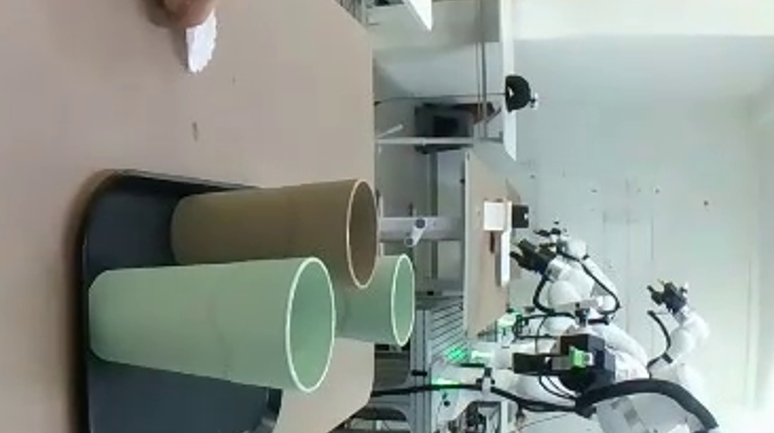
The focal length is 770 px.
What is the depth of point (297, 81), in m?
0.830
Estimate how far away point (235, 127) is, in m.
0.700
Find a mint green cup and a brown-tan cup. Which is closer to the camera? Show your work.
Mint green cup: at (375, 313), depth ≈ 62.7 cm
Brown-tan cup: at (322, 220), depth ≈ 55.2 cm
Depths: 55.2 < 62.7
Closer to the camera: brown-tan cup
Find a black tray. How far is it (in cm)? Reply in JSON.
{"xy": [159, 429], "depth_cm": 60.4}
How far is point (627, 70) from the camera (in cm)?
424.0
